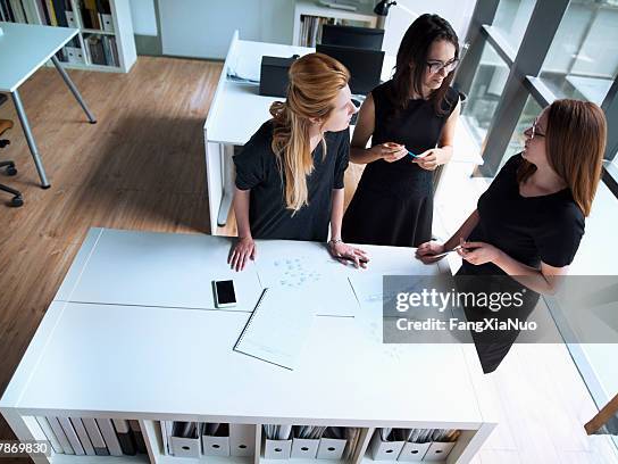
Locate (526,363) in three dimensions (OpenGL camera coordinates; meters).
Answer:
(1.18, -0.71, -2.51)

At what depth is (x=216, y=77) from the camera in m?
4.94

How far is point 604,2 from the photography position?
2.82 m

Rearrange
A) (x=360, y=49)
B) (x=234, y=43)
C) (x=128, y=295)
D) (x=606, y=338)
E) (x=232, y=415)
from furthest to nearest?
(x=234, y=43)
(x=360, y=49)
(x=606, y=338)
(x=128, y=295)
(x=232, y=415)

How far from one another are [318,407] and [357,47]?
2.71 metres

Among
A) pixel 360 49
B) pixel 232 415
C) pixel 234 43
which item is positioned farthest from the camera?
pixel 234 43

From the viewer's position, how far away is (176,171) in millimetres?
3604

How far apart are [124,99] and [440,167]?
3.06 meters

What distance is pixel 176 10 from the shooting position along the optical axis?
4.97 meters

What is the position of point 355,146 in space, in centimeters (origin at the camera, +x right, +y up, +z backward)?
(20, 37, -202)

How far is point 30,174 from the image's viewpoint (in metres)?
3.43

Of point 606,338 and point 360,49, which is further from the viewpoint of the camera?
point 360,49

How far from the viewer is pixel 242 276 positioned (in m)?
1.67

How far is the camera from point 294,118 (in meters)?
1.49

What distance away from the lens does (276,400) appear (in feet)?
4.37

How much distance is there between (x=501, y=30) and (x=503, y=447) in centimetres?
331

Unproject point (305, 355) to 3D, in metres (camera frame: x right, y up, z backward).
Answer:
(-0.01, -0.38, -1.45)

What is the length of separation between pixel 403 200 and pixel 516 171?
598mm

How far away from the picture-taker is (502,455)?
2110 mm

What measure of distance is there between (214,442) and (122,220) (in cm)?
201

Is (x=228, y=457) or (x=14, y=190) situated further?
(x=14, y=190)

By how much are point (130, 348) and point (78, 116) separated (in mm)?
3342

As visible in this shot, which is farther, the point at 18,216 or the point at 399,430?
the point at 18,216
